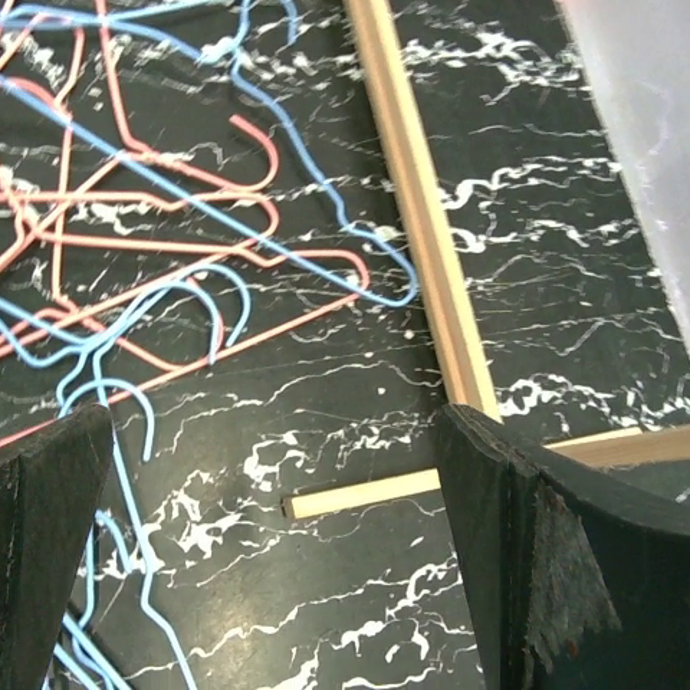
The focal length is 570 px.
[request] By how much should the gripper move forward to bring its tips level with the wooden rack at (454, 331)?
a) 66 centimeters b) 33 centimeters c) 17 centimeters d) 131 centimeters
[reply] c)
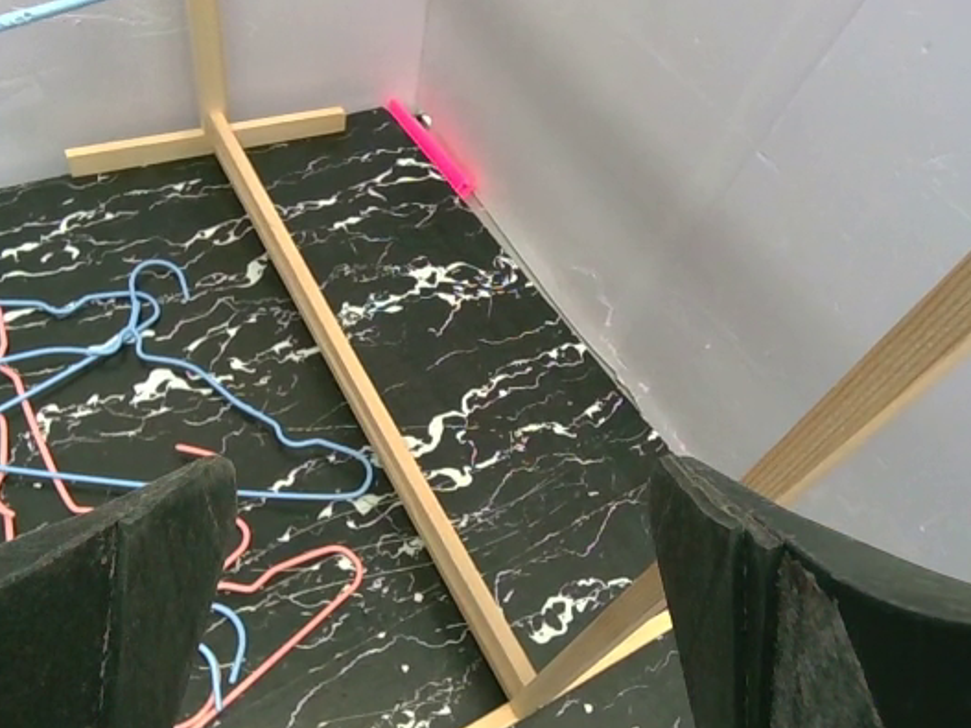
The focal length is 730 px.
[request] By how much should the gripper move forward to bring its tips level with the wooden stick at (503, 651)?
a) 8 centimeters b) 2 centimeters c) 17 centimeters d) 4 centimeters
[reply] a)
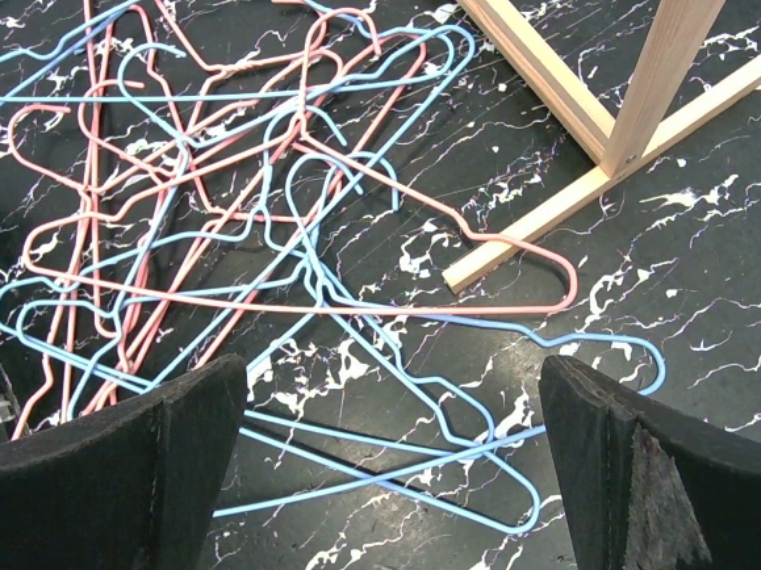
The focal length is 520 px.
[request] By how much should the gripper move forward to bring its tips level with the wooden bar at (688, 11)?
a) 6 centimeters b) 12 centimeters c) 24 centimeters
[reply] b)
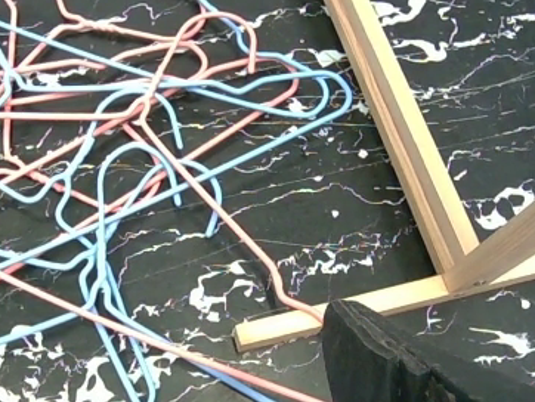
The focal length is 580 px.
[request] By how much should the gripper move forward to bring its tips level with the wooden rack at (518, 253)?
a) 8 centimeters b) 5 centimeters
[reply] a)
